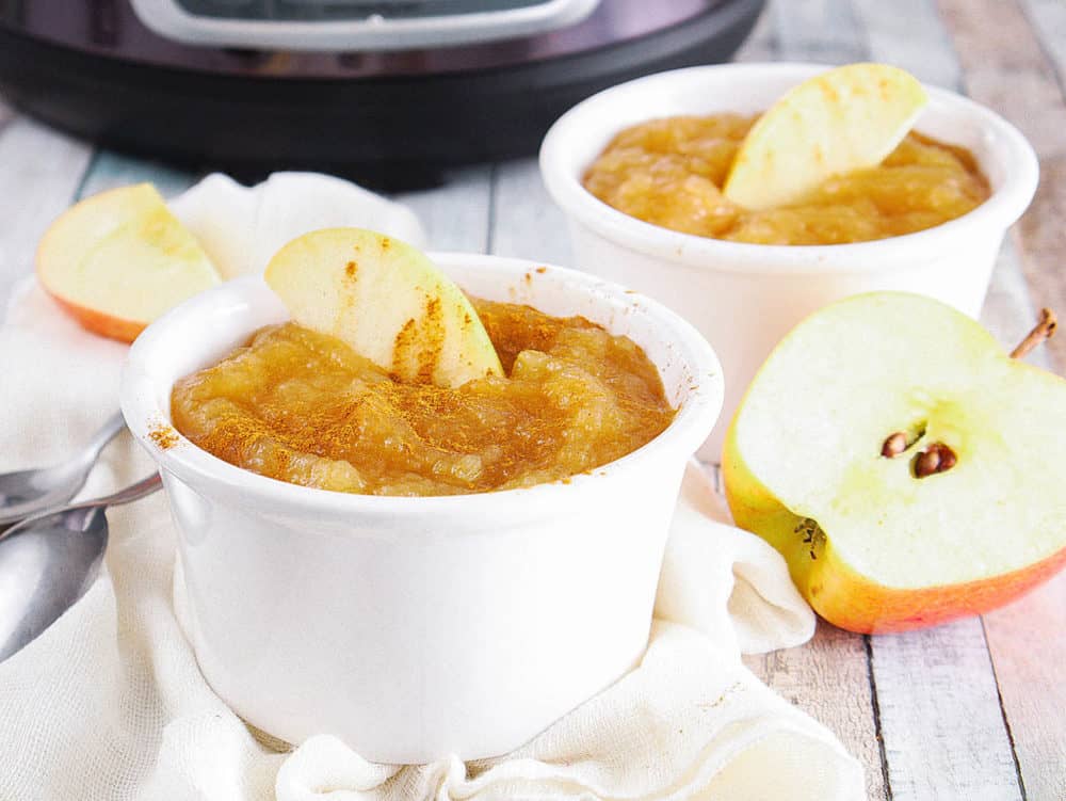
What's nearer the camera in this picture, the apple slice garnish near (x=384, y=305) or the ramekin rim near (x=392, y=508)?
ramekin rim
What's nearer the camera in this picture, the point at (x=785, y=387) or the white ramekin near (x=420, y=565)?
white ramekin near (x=420, y=565)
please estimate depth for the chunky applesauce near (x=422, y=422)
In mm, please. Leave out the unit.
365
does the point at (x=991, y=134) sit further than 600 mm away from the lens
no
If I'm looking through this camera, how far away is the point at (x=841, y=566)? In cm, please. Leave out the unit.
38.7
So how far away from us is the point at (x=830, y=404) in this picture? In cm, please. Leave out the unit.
40.2
